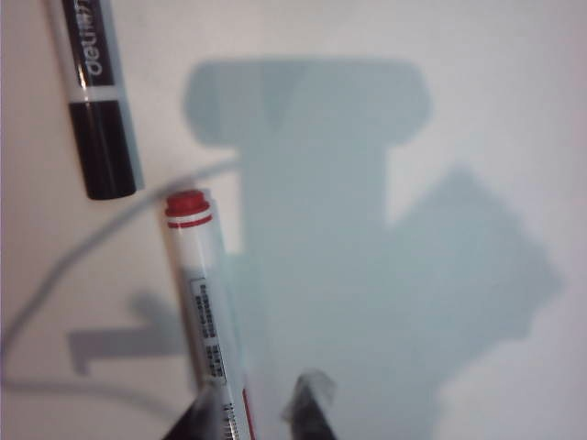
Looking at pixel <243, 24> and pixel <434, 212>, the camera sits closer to pixel <243, 24>.
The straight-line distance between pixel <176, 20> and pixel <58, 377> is 14.5 cm.
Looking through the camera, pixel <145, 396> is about 17.6 cm away.
